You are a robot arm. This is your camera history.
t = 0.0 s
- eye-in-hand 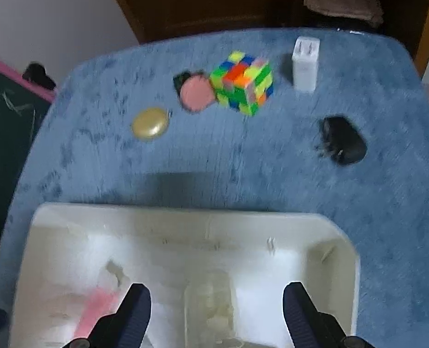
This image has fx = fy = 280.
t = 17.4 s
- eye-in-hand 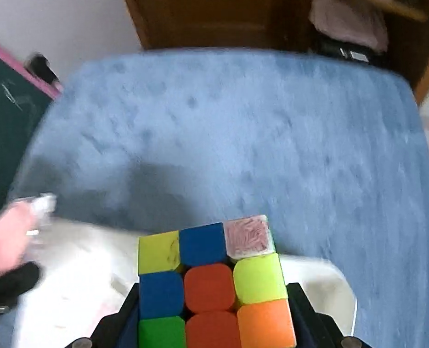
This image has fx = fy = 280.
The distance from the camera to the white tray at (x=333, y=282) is 22.3 cm.
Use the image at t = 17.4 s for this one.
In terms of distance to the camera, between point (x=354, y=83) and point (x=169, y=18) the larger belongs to point (x=169, y=18).
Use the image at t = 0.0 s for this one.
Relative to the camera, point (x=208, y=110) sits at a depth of 37.0 cm.
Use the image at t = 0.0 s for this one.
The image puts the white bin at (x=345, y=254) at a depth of 18.8 cm.
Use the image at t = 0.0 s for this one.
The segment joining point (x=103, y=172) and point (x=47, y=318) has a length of 20.2 cm.
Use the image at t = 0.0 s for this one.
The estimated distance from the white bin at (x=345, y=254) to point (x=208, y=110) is 25.5 cm.
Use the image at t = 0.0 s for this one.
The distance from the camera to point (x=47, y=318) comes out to 24.7 cm.
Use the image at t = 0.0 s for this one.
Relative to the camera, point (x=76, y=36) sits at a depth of 99.6 cm.
